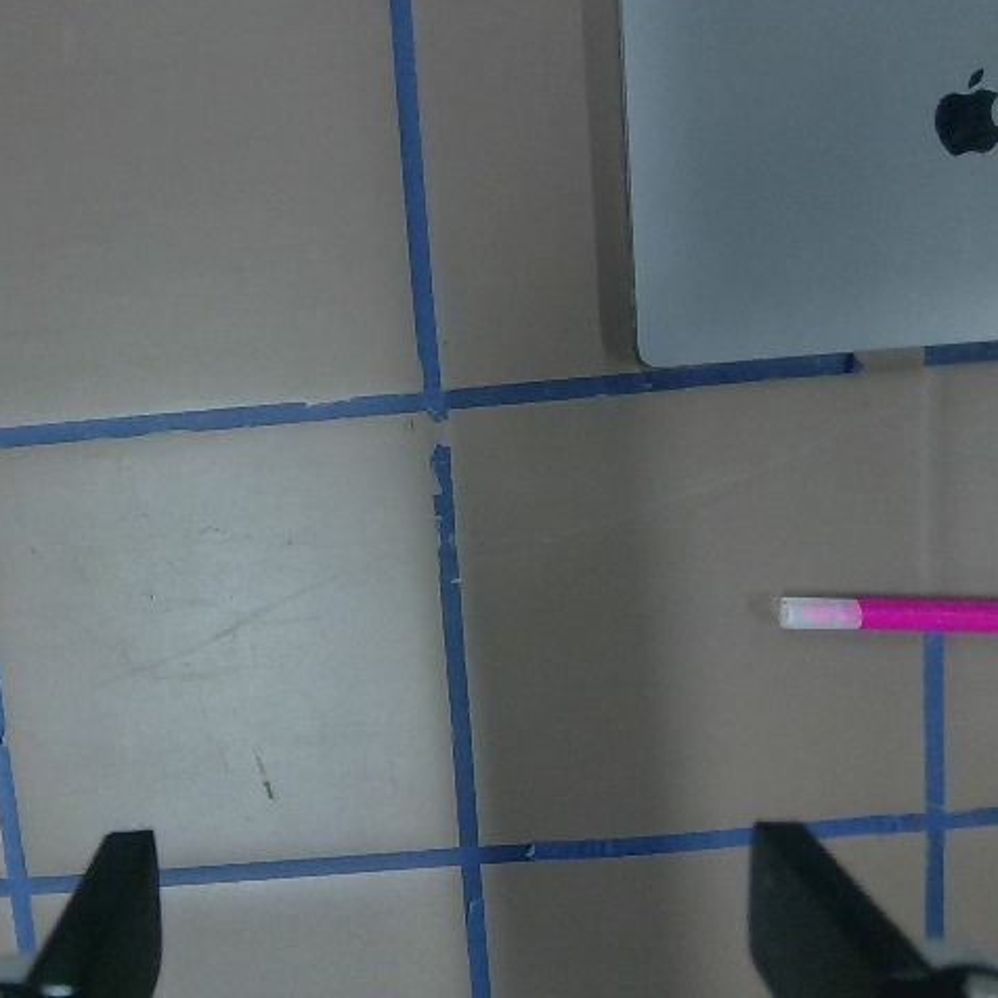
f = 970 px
Prompt: The pen at pixel column 910, row 613 is to the right of the end effector, true? Write 1 for yes and 0 for no.
Response: 1

Prompt: Moving forward 20 centimeters along where it's aimed, does the hand stay short of the pen at pixel column 910, row 613? Write 1 for yes and 0 for no.
Response: 1

